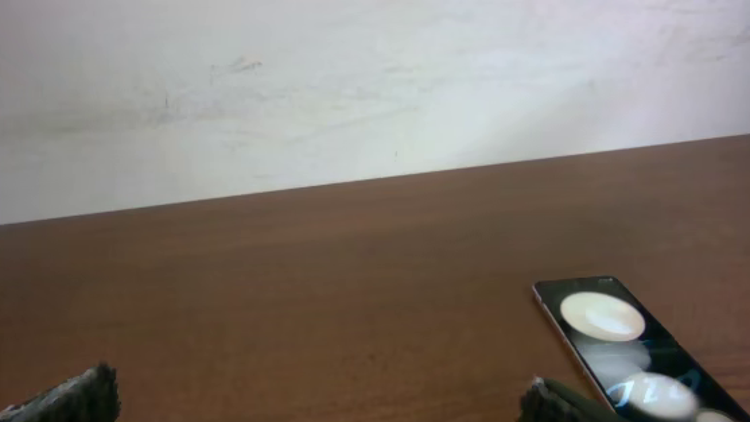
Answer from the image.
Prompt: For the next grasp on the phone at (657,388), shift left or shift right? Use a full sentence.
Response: Relative to the end effector, the phone at (657,388) falls on the right.

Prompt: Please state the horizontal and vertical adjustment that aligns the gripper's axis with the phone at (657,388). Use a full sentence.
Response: To line the gripper up with the phone at (657,388) in its own frame, it should move 210 mm to the right and 131 mm down.

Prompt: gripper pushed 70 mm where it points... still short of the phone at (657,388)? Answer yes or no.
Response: yes

